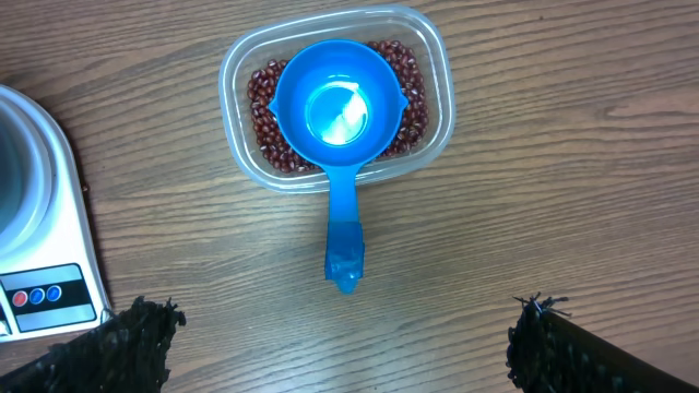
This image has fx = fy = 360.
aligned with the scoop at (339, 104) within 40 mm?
yep

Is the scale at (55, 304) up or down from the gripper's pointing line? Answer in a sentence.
For pointing at the scale at (55, 304), the required vertical shift in gripper coordinates is down.

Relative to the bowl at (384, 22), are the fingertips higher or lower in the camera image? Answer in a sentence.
In the camera image, the fingertips appear lower than the bowl at (384, 22).

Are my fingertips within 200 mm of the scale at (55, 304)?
nope

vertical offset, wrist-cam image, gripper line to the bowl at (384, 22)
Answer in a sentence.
In the gripper frame, the vertical correction needed to align with the bowl at (384, 22) is 78 mm up.

